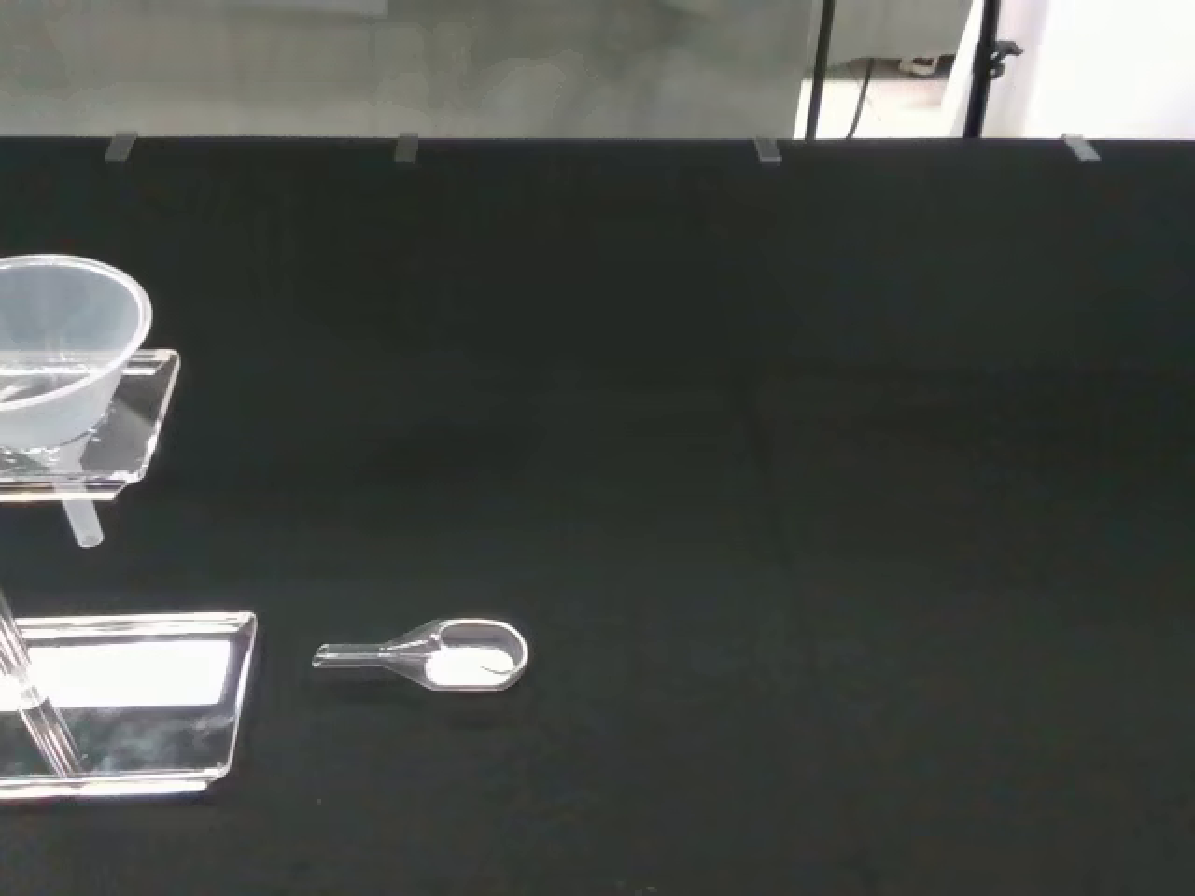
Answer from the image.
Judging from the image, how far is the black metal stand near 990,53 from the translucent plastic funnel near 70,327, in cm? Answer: 111.9
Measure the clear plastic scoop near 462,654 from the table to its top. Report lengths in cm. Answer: 1.8
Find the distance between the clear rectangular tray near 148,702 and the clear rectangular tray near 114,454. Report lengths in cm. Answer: 18.5
